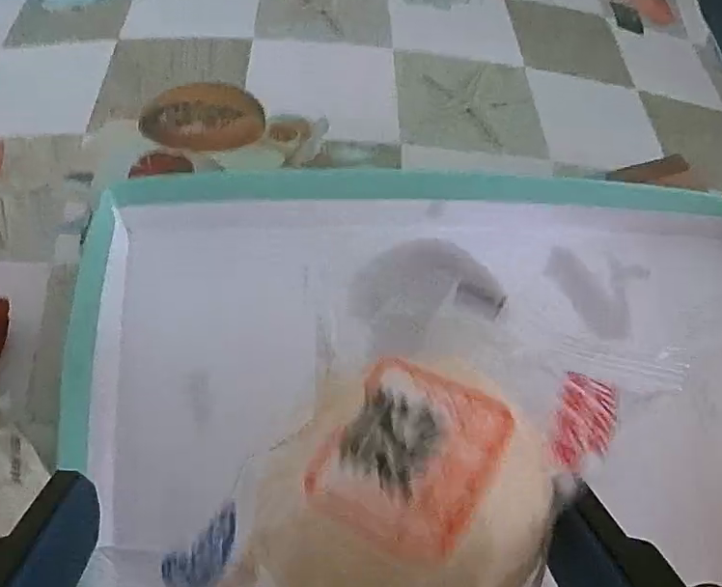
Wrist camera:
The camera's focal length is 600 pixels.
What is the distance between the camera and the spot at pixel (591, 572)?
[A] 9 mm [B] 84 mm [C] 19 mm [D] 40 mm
B
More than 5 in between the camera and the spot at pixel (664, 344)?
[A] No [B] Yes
B
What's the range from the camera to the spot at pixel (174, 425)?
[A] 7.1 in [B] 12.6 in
A
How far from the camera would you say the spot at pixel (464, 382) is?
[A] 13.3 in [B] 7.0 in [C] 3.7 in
C
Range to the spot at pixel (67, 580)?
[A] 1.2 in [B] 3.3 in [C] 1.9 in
B
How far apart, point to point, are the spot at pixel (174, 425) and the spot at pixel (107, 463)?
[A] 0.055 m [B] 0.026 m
B
